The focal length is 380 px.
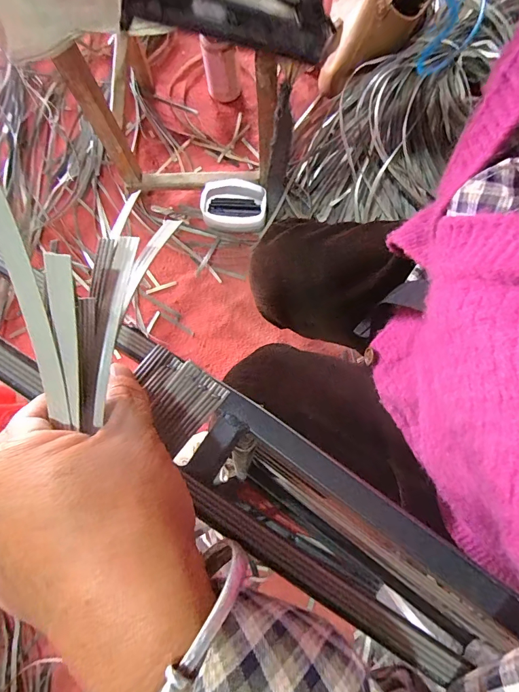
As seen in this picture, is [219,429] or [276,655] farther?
[219,429]

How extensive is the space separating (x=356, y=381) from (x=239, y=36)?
0.340 meters

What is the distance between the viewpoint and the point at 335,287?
0.429m

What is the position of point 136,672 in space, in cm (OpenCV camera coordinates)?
(-3.2, 8.5, 10.2)

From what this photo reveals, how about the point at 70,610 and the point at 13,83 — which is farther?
the point at 13,83

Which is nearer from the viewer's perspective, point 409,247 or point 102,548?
point 102,548

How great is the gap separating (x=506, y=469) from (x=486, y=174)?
0.141 meters

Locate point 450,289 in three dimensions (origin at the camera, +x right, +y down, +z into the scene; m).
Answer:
(0.098, -0.029, 0.193)

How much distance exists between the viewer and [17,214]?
0.917 m

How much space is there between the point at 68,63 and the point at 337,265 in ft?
1.760

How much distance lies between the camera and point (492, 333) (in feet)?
0.495

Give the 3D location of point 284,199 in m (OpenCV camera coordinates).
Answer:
(0.058, -0.335, 0.852)

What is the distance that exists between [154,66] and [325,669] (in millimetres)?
1150

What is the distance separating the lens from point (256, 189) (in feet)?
2.736

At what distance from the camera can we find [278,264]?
0.450 meters

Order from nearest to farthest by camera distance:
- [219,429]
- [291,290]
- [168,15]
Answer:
[219,429]
[168,15]
[291,290]

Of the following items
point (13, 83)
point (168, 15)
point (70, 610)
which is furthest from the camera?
point (13, 83)

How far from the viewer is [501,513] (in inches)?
5.15

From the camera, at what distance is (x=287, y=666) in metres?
0.113

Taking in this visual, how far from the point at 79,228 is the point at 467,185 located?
2.935 ft

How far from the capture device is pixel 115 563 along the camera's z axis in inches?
4.30

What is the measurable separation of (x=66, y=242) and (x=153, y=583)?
912 millimetres

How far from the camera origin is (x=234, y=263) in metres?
0.858
